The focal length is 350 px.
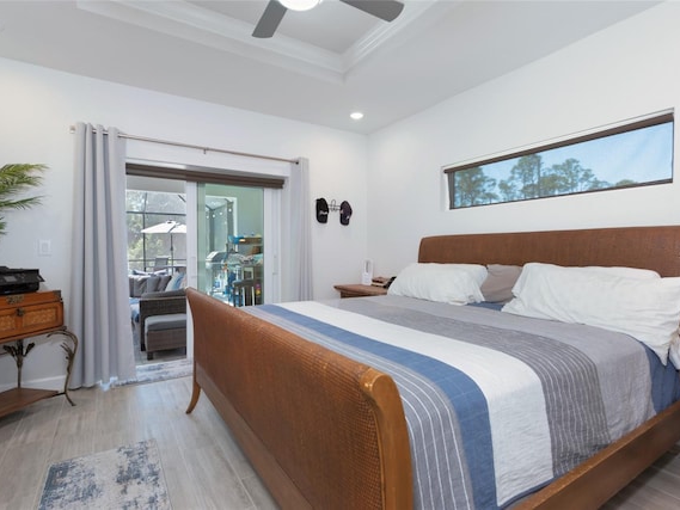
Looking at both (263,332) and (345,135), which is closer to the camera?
(263,332)

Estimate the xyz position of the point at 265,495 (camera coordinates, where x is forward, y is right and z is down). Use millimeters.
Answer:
(1638, -352, 1138)

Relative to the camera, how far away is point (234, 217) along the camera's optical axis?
12.7 ft

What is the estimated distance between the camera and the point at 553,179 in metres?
2.68

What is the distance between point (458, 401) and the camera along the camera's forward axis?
0.99 m

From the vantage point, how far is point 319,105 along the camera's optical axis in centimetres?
354

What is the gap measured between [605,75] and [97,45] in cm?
352

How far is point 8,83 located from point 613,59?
4.35m

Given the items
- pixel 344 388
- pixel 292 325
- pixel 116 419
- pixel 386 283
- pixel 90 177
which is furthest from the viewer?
pixel 386 283

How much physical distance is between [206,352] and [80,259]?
146 cm

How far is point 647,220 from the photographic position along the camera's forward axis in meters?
2.14

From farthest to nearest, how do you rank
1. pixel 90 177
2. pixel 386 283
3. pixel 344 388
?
pixel 386 283 > pixel 90 177 > pixel 344 388

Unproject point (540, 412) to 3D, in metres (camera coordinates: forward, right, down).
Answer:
(1.14, 0.66, 0.52)

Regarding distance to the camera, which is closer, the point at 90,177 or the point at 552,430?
the point at 552,430

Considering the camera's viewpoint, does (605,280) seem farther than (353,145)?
No

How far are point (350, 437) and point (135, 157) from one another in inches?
126

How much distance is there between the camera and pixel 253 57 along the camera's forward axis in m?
2.66

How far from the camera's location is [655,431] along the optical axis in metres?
1.54

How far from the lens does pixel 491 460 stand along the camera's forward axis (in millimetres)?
1002

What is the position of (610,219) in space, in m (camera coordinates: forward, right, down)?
(2.30, 1.79, -0.24)

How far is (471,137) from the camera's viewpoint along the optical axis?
10.4ft

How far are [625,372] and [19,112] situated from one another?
422 cm

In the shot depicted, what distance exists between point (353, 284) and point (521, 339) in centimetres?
277
